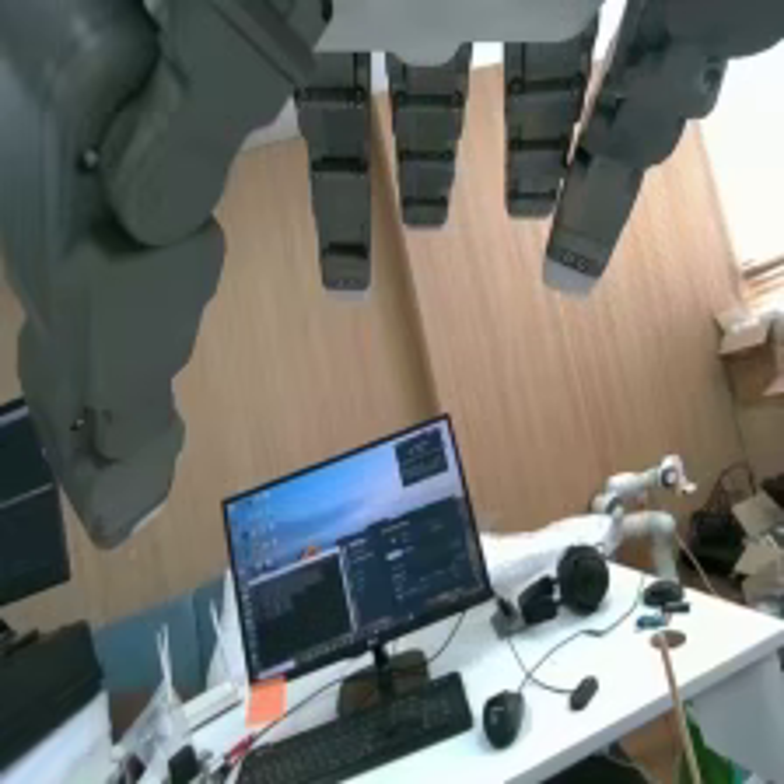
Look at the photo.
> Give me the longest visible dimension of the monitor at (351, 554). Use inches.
Approx. 21.0 inches.
